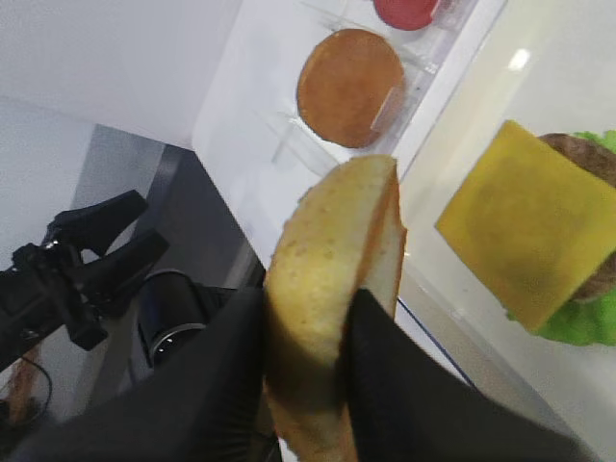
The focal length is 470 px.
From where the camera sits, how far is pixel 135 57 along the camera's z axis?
28.42 inches

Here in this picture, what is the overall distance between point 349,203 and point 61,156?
1383 mm

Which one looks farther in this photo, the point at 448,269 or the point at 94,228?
the point at 94,228

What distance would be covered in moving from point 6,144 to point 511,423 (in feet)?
4.71

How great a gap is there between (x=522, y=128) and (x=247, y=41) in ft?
1.77

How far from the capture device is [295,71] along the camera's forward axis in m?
0.58

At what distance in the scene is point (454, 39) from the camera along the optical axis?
1.261ft

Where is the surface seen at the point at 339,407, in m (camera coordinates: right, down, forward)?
(0.007, 0.045, 0.111)

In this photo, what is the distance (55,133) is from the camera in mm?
1263

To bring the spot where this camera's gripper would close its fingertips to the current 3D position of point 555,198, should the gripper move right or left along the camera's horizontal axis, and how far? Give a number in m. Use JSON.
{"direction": "right", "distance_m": 0.125}

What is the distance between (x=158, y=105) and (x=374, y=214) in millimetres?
731

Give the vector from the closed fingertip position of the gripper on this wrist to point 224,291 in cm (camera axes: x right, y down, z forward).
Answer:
(-9.5, 5.7, 39.7)

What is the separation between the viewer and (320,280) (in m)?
0.11

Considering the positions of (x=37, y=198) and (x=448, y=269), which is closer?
(x=448, y=269)

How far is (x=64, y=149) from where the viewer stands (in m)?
1.30

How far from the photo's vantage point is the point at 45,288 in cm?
36.9

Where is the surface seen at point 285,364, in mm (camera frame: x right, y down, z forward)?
(-6, 35, 110)

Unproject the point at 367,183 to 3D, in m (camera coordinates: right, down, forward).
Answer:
(0.015, -0.009, 0.122)

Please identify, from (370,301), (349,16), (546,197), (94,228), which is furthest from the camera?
(349,16)

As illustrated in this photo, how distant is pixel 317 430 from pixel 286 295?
0.109ft

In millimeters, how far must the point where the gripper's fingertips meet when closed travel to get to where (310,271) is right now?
19

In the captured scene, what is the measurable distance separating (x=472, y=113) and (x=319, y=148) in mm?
196

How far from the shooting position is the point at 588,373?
26.3cm

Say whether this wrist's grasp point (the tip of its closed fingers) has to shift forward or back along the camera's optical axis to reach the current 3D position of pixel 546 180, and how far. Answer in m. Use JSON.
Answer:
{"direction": "forward", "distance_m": 0.125}

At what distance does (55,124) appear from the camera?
4.106 feet

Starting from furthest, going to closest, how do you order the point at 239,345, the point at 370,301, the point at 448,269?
the point at 448,269
the point at 370,301
the point at 239,345

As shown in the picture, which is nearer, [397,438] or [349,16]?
[397,438]
